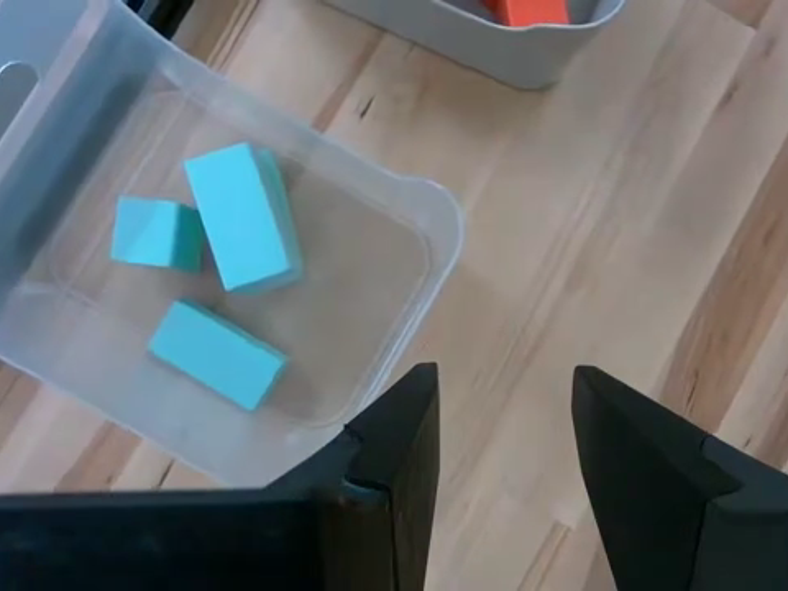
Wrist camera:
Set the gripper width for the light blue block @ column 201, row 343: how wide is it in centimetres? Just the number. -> 3.1
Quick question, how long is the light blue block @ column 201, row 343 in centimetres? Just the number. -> 6.0
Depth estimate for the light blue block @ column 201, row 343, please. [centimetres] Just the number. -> 25.6
